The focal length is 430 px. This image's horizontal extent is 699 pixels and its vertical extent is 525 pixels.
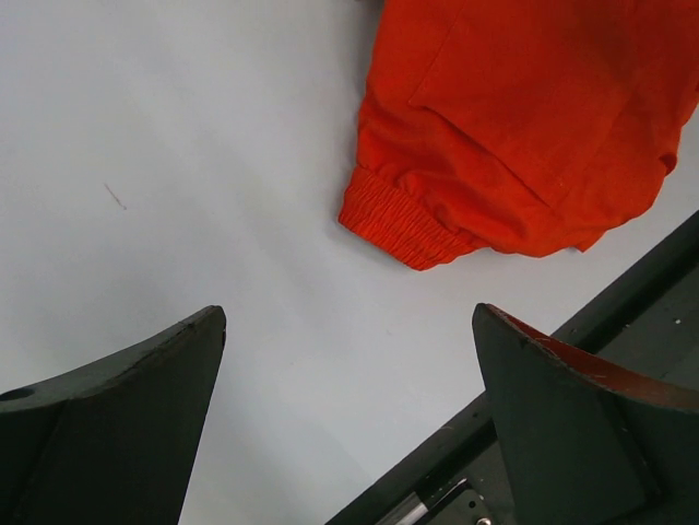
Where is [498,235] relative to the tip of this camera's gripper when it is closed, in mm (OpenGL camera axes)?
(109, 40, -164)

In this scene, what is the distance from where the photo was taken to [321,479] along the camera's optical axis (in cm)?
35.3

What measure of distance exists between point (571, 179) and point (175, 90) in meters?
0.311

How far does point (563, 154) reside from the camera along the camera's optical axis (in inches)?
11.70

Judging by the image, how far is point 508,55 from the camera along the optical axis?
11.32 inches

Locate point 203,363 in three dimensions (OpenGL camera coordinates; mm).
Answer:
(-45, -30, -129)

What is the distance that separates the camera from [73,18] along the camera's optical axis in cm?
32.8

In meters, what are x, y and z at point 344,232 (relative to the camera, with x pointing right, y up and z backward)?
(-0.007, 0.028, -0.361)

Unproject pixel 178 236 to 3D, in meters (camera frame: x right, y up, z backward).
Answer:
(-0.139, 0.023, -0.338)

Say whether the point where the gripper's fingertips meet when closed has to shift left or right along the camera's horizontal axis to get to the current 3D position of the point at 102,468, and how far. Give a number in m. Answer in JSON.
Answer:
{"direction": "left", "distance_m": 0.044}

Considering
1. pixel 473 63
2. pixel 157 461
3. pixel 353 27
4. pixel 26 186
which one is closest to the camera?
pixel 157 461

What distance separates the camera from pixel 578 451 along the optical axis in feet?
0.265

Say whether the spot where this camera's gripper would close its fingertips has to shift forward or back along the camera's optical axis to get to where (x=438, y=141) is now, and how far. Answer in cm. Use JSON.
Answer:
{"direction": "forward", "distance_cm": 14.7}

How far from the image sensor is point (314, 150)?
0.358 meters

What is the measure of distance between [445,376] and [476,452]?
75mm

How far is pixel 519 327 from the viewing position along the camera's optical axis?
118 mm

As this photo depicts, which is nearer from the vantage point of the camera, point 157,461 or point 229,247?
point 157,461

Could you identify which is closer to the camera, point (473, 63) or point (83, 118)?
point (473, 63)

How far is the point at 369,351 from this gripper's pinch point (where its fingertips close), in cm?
22.0

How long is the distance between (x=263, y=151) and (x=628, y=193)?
11.25 inches

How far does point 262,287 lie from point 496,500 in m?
0.279

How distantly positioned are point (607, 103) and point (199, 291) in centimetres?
33.2

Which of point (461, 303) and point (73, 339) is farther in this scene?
point (461, 303)

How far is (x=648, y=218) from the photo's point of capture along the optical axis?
414 mm

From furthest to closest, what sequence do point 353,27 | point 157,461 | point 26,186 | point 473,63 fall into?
point 353,27 > point 26,186 > point 473,63 > point 157,461

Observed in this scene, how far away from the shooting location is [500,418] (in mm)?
123

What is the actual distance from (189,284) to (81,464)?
0.280 meters
